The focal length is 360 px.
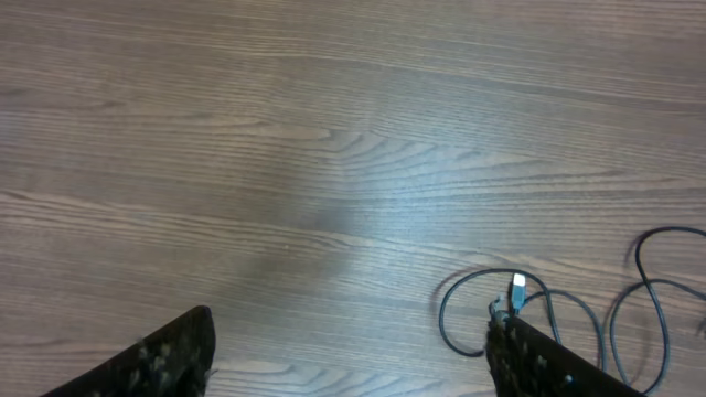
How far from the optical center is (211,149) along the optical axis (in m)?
0.431

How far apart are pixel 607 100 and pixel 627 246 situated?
0.186 meters

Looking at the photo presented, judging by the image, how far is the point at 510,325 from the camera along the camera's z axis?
8.2 centimetres

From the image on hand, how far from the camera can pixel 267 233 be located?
0.429m

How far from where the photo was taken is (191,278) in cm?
42.3

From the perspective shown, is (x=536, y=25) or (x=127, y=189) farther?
(x=536, y=25)

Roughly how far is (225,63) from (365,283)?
318 mm

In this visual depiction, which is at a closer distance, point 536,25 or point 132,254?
point 132,254

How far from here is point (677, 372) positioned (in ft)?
1.448

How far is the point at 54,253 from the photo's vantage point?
0.418 m

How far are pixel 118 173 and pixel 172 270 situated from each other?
0.437 ft

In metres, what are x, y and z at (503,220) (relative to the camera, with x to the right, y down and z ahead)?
(0.184, 0.025, 0.441)

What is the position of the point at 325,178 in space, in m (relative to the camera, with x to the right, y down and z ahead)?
(-0.034, -0.026, 0.435)

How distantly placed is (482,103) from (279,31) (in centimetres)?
26.7

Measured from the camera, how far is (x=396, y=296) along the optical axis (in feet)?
1.418

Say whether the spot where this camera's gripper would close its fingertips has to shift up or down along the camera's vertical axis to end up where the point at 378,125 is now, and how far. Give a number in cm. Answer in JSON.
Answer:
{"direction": "up", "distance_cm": 12.5}

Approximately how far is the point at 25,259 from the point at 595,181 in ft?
2.283

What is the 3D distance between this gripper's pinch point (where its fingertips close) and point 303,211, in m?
0.342

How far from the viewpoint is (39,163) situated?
0.422 metres

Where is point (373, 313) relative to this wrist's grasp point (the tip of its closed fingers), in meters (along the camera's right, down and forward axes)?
(0.024, 0.104, 0.335)

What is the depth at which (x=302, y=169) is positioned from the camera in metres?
0.434

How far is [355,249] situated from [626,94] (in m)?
0.398

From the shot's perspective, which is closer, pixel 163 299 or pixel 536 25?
pixel 163 299

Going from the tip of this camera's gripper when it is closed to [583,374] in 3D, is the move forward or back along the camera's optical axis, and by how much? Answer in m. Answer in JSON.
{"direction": "back", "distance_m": 0.034}

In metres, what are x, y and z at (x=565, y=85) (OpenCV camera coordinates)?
(0.268, -0.145, 0.452)
